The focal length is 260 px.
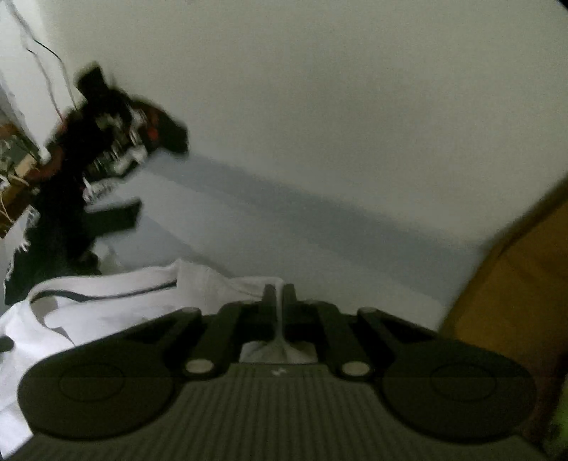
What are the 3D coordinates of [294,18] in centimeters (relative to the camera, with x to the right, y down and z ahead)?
(0.6, -14.4, 13.0)

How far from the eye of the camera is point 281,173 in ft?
0.901

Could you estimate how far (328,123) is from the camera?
19.5cm

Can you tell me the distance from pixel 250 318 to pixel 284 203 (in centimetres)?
18.2

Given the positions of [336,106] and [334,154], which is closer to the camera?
[336,106]

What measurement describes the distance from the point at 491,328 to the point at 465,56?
178 mm

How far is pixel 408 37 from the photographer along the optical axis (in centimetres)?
10.4

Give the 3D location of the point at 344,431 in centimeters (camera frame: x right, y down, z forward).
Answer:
(1.1, 3.6, 3.7)

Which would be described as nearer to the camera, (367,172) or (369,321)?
(369,321)

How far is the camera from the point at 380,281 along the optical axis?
192 millimetres

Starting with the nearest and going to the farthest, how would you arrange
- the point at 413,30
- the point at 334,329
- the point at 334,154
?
the point at 334,329
the point at 413,30
the point at 334,154

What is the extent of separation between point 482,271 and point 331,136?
0.167 m

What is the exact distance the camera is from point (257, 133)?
0.252 meters

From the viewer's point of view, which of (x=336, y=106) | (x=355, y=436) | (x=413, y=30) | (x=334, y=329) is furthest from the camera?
(x=336, y=106)

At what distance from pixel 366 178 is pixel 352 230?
0.047m

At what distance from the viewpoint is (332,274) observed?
20.4 centimetres

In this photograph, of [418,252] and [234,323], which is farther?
[418,252]

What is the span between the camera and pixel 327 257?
21.4 cm

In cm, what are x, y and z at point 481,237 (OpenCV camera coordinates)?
(16.9, 0.3, 18.1)

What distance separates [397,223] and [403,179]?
0.147 ft

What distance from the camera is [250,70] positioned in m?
0.188

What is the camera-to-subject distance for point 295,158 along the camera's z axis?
250 millimetres

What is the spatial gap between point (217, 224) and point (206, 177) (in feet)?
0.279
